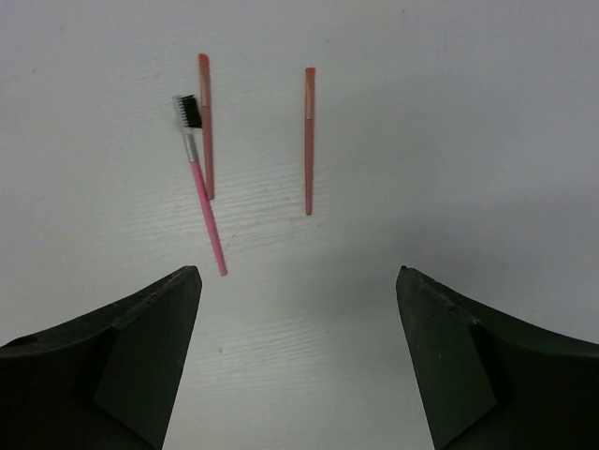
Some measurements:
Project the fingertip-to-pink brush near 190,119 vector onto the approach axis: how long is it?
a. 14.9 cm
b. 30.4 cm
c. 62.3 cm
a. 14.9 cm

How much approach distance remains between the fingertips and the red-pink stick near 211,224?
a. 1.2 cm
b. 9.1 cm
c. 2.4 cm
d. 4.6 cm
b. 9.1 cm

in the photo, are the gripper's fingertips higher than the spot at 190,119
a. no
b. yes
a. no

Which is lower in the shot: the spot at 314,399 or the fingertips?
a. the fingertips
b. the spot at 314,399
b. the spot at 314,399

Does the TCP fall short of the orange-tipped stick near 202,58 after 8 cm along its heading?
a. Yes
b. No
a. Yes

